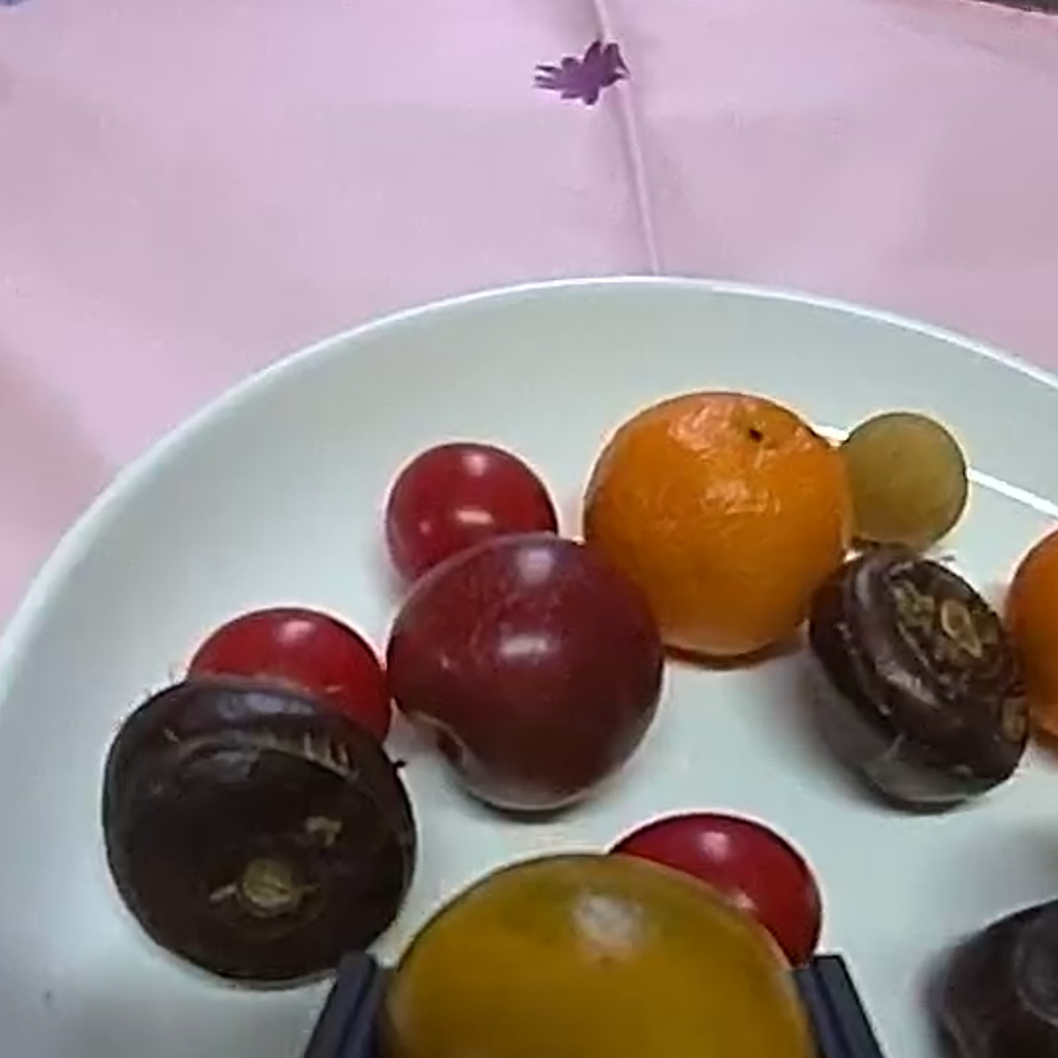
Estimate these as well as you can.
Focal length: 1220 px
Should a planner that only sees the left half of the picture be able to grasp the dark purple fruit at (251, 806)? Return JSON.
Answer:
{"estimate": "yes"}
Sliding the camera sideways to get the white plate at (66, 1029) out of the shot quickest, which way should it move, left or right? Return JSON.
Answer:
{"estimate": "right"}
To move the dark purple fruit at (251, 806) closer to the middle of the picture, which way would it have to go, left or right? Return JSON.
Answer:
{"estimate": "right"}
